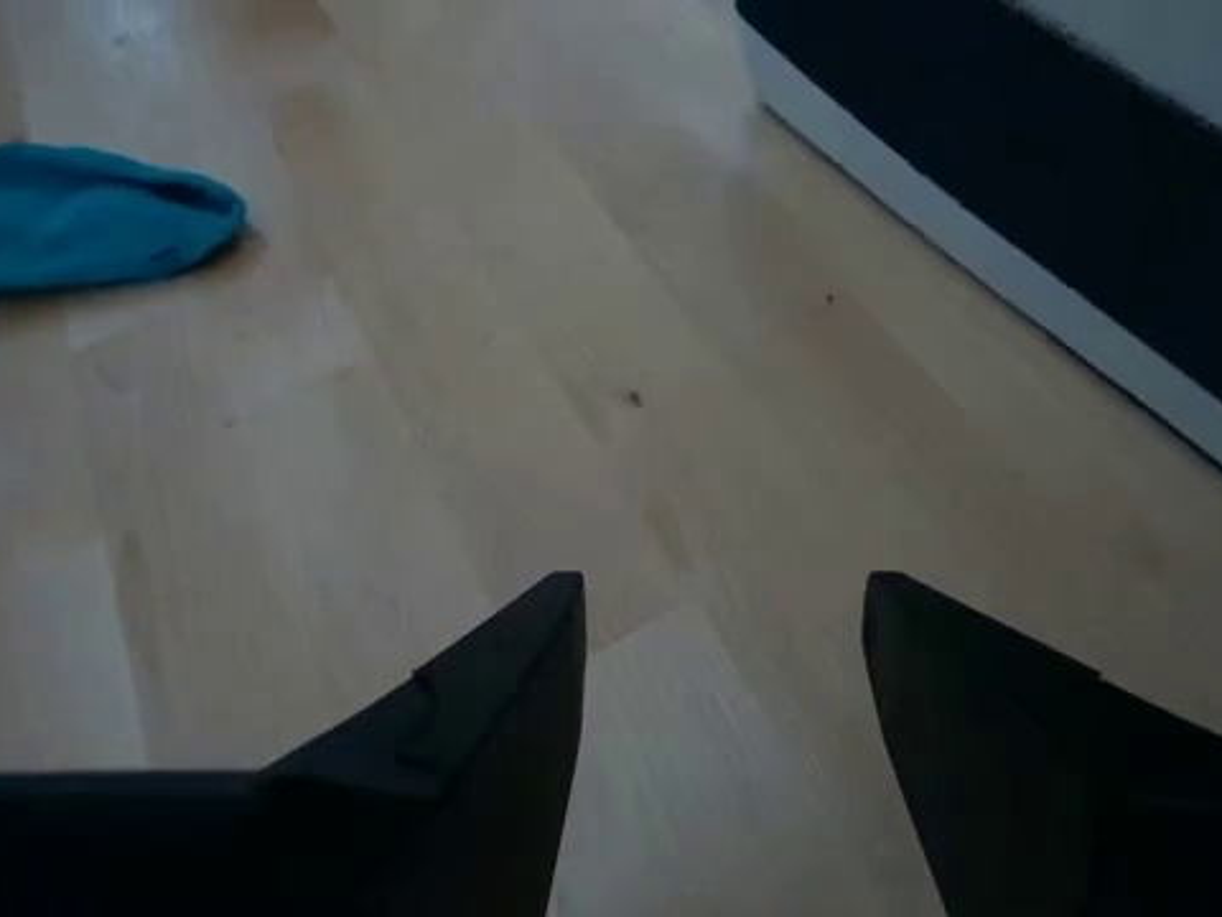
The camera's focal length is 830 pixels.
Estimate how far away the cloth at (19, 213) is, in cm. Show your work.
Real span ≈ 5.1 cm
Edges: (2, 147), (40, 292)
Apparent span = √((40 − 2)² + (292 − 147)²) = 150 px
Depth = focal length × real span ÷ apparent span = 830 × 5.1 ÷ 150 = 28.2 cm
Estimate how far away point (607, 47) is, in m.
0.35
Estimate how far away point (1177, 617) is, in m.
0.19
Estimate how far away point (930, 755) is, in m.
0.09
